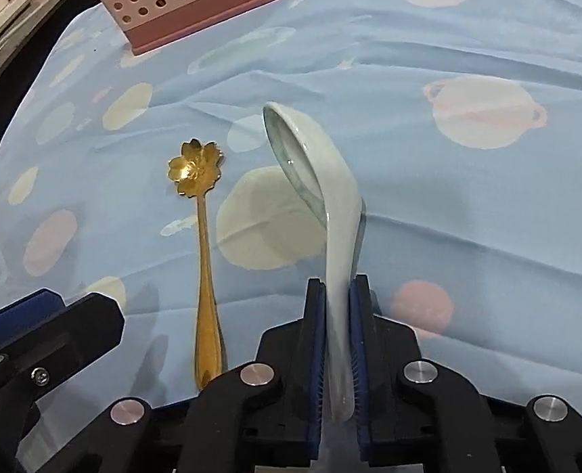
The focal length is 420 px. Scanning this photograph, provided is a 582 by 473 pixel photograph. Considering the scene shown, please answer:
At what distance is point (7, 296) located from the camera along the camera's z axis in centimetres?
21.6

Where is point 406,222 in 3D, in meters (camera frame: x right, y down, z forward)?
(0.039, -0.004, 0.139)

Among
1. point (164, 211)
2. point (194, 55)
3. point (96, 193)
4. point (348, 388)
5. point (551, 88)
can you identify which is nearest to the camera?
point (348, 388)

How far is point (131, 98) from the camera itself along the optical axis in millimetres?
270

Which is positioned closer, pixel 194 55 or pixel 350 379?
pixel 350 379

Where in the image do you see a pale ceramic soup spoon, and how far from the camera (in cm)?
(314, 174), 15.1 cm

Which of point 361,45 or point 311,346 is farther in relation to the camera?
point 361,45

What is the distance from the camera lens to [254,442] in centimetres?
7.1

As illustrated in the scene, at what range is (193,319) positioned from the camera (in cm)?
15.5

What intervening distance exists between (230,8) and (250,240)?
8.24 inches

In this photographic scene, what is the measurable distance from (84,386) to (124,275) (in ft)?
0.181

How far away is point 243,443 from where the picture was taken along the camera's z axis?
70mm

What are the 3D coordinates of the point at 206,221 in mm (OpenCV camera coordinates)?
(-36, -6, 178)

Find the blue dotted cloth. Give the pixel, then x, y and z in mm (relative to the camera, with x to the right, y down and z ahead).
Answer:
[539, 85], at (102, -61, 143)

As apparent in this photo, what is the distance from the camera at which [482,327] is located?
11.1cm

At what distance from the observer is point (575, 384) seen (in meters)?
0.091

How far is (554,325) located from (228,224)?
126 millimetres

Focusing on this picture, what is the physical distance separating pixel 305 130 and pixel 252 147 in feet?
0.130

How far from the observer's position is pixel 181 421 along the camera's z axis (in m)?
0.079
